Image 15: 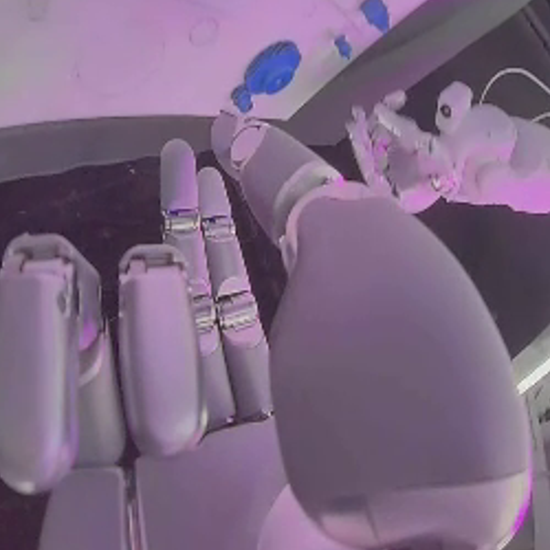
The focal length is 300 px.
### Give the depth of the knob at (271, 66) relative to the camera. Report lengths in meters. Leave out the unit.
0.259

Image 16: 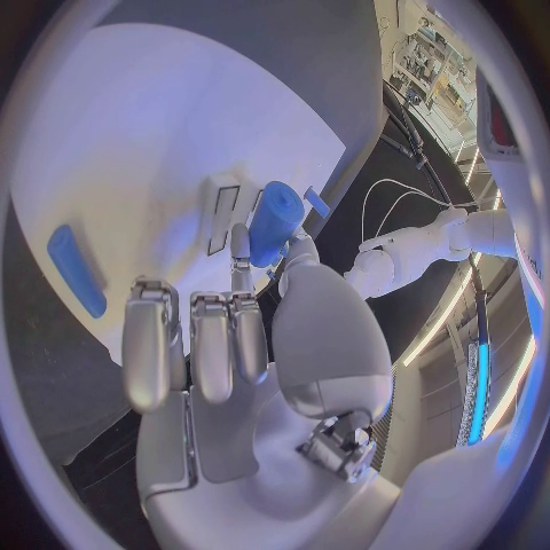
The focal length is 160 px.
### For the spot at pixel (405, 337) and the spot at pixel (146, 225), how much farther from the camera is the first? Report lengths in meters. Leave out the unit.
0.706

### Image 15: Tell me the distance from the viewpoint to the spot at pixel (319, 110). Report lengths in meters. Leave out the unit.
0.500

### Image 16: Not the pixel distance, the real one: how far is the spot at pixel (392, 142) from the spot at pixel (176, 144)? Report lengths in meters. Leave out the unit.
0.781

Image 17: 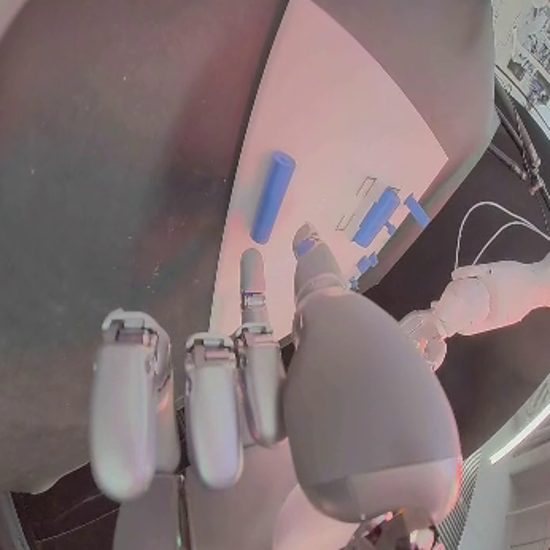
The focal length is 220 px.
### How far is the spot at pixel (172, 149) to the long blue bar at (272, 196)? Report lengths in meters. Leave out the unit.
0.059

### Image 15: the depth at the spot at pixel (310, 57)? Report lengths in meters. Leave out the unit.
0.309

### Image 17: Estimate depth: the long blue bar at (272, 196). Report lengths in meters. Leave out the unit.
0.125

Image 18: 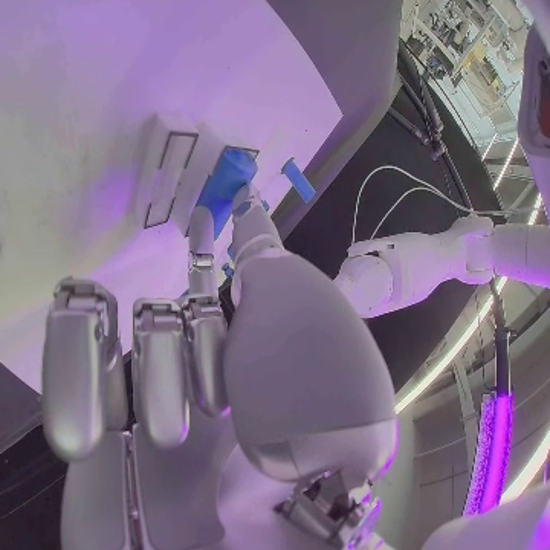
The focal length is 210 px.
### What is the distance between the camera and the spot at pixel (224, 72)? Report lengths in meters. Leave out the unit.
0.087

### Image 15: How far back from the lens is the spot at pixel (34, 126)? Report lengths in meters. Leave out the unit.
0.171

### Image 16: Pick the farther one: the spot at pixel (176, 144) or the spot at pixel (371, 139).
spot at pixel (371, 139)

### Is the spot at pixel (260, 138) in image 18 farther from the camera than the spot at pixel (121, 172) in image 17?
Yep.

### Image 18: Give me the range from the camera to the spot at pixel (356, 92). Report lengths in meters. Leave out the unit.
0.254

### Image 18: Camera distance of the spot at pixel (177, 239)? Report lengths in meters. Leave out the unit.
0.176

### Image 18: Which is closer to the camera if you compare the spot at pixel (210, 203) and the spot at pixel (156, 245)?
spot at pixel (210, 203)

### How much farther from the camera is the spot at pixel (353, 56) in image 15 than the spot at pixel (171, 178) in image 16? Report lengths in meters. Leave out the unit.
0.278

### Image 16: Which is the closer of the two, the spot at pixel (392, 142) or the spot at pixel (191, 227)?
spot at pixel (191, 227)

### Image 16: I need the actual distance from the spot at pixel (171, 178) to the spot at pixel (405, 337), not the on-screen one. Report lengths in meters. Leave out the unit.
1.272

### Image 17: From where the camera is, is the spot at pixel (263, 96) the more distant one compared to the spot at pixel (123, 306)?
Nope.

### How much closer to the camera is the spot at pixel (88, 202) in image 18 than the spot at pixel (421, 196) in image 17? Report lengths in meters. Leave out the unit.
0.284

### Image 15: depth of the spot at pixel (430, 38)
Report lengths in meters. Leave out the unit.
0.413

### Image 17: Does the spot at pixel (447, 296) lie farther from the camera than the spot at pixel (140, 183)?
Yep.

